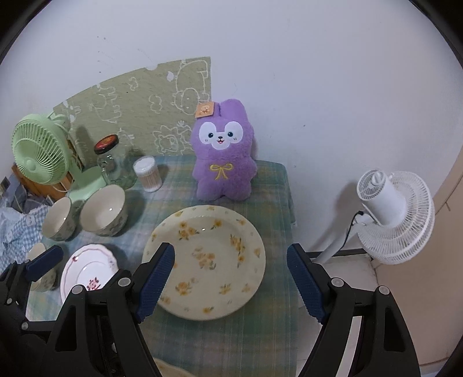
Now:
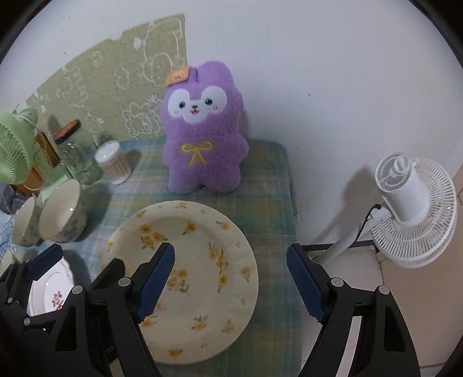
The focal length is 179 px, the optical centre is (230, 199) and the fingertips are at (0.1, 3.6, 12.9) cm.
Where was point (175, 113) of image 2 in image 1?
[205, 141]
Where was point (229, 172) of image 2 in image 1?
[243, 186]
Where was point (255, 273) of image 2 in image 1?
[263, 253]
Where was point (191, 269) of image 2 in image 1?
[217, 253]
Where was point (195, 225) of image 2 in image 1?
[221, 222]
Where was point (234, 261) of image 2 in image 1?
[248, 245]
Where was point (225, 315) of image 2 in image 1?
[243, 281]
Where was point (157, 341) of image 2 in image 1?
[193, 305]
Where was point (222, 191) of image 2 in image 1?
[238, 199]
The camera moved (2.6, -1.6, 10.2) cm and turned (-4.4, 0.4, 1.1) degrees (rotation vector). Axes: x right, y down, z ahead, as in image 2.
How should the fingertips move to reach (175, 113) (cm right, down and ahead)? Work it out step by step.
In image 1: (205, 141)
Lens distortion: too large to triangulate
Depth by eye ≈ 23.3 cm
Right of the camera ≈ -8.1 cm
Down from the camera ≈ -12.6 cm
Offset = (right, down, depth) - fingertips = (-8.1, -12.6, 23.3) - (0.1, 3.6, 12.9) = (-8.2, -16.2, 10.4) cm
Would closing now pinch that exact spot? no
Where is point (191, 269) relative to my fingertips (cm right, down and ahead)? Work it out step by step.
In image 1: (217, 253)
Lens distortion: too large to triangulate
Depth by eye ≈ 21.1 cm
Right of the camera ≈ -4.9 cm
Down from the camera ≈ 8.9 cm
Offset = (right, down, depth) - fingertips = (-4.9, 8.9, 21.1) - (0.1, 3.6, 12.9) = (-5.0, 5.3, 8.2) cm
Would closing now pinch that exact spot? no
